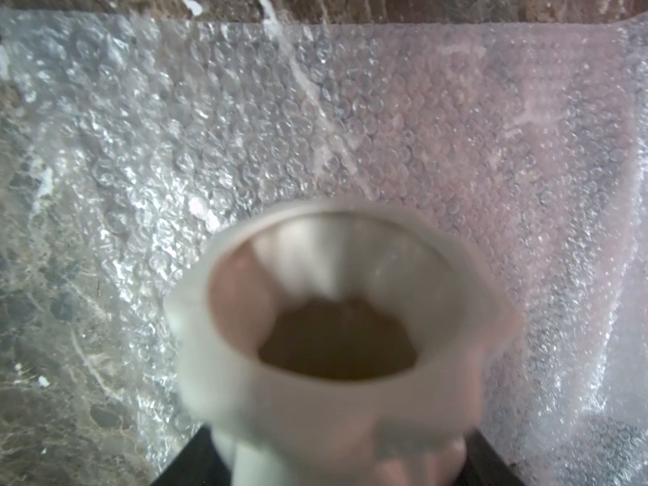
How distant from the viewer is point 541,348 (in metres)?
0.229

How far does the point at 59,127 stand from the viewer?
0.122 metres

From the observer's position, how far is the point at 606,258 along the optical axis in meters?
0.242

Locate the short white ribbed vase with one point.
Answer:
(317,416)

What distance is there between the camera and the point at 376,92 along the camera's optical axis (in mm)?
163

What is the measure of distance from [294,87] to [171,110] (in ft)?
0.203

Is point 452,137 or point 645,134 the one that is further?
point 645,134

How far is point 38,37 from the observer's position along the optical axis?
0.386ft

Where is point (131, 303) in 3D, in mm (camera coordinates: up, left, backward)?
(-28, 95, -137)

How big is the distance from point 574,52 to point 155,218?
312 millimetres

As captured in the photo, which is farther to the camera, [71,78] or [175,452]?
[175,452]

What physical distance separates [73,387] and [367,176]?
0.598 ft

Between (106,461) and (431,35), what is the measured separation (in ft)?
0.943

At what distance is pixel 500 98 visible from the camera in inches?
7.49

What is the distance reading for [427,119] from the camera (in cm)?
17.5

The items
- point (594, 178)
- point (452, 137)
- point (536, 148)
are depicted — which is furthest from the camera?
point (594, 178)

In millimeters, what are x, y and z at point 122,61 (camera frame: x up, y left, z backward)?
(76, 90, -126)

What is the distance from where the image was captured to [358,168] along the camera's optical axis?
164mm
